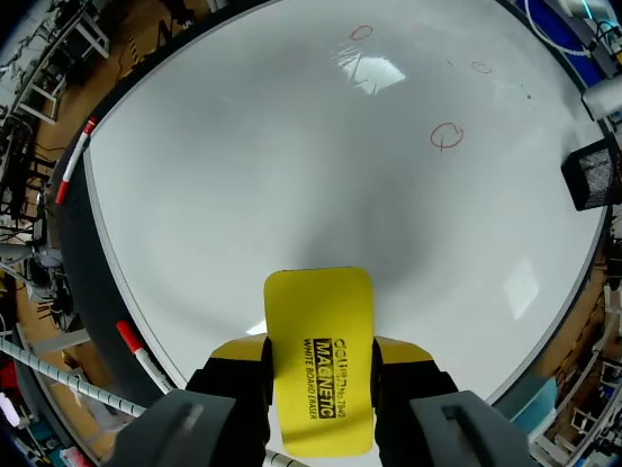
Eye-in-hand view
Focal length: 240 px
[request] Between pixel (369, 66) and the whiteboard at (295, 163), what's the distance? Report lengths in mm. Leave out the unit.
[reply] 134
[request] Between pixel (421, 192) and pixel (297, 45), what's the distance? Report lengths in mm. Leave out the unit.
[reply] 206
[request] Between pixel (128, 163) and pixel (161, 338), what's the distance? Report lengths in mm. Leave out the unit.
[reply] 190
